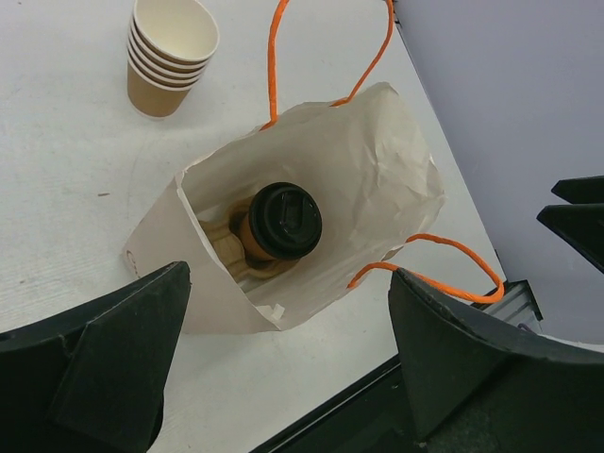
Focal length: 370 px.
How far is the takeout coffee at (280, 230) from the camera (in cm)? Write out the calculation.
Real size: about 8.5 cm
Edge pixels: (280, 182), (280, 259)
Apparent size = 259 - 182 = 77 px
Distance = focal length * real size / apparent size = 370 * 8.5 / 77 = 40.8 cm
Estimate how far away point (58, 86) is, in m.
0.440
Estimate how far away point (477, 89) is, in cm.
81.3
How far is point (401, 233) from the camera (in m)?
0.342
